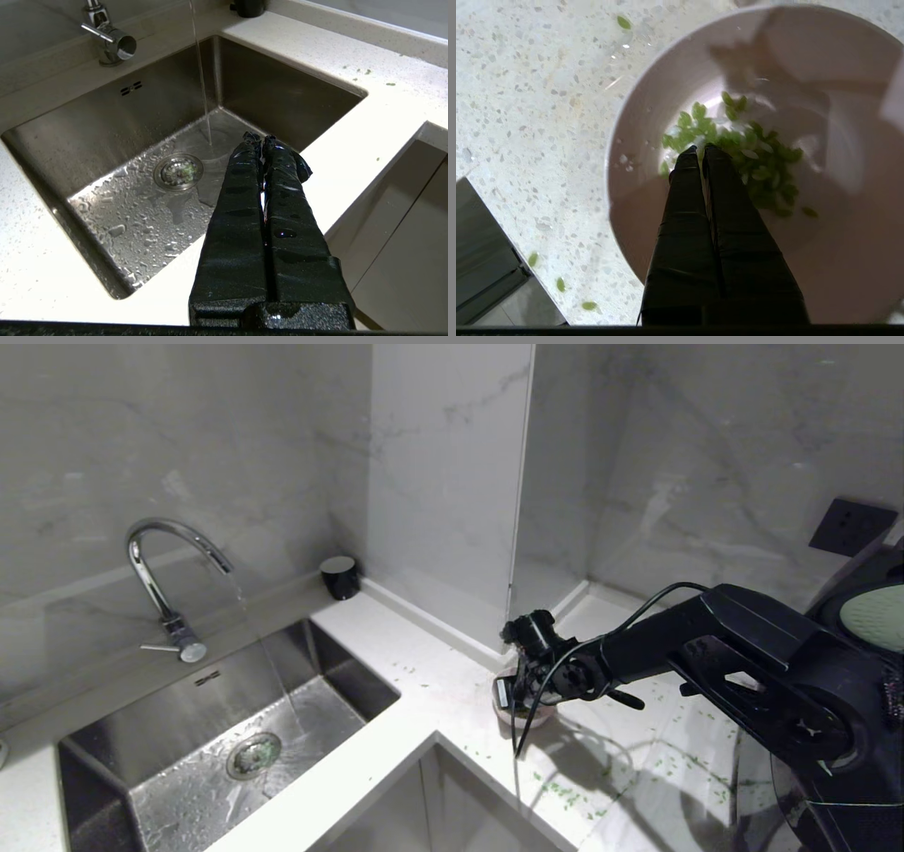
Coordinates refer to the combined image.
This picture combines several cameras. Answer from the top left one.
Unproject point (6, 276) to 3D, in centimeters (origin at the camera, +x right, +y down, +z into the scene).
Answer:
(-23.7, 11.9, 33.3)

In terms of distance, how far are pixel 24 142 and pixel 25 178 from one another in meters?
0.146

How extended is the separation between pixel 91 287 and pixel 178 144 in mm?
497

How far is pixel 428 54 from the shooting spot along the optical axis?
578mm

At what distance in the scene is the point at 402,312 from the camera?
2.641ft

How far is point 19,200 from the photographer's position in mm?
410

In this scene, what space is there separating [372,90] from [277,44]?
241mm

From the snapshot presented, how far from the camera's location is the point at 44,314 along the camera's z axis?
11.89 inches

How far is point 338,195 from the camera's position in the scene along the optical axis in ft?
1.254

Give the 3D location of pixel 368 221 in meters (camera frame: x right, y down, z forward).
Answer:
(0.343, 0.126, 0.711)

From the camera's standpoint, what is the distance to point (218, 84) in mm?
818

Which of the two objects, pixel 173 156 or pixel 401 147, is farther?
pixel 173 156

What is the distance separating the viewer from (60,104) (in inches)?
22.31

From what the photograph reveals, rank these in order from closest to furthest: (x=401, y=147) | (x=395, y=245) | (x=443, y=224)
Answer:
1. (x=401, y=147)
2. (x=443, y=224)
3. (x=395, y=245)

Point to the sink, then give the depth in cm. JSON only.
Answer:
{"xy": [257, 93], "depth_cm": 74.2}

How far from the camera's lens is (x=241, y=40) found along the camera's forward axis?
700 millimetres

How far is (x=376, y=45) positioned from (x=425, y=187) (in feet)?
1.022

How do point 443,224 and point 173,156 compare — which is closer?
point 443,224
